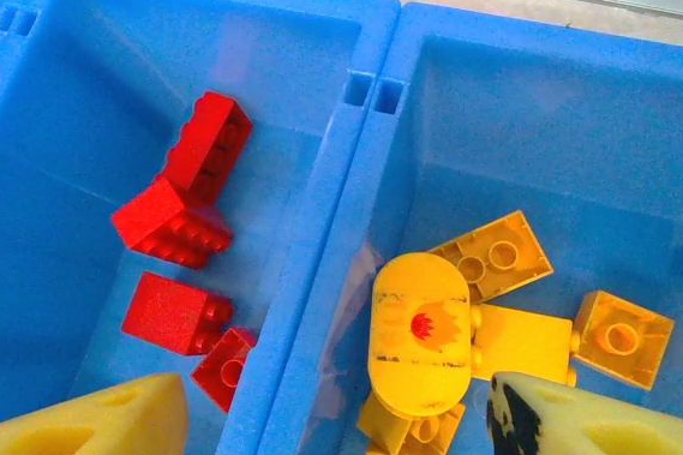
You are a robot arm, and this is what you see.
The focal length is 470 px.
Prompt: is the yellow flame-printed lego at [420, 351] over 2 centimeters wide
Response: Yes.

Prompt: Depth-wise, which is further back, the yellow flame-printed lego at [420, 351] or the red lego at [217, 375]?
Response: The red lego.

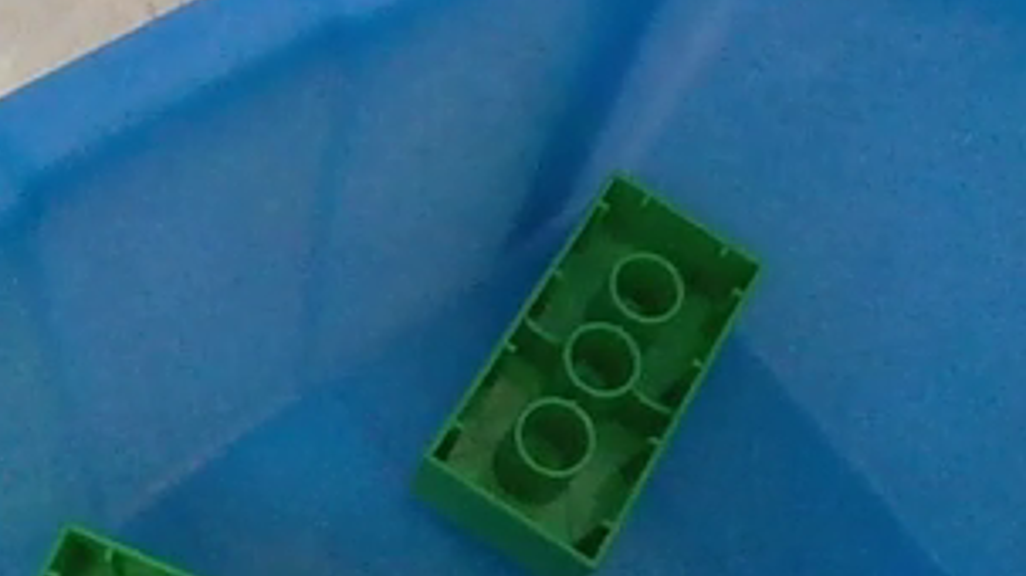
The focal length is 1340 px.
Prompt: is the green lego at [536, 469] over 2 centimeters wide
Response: Yes.

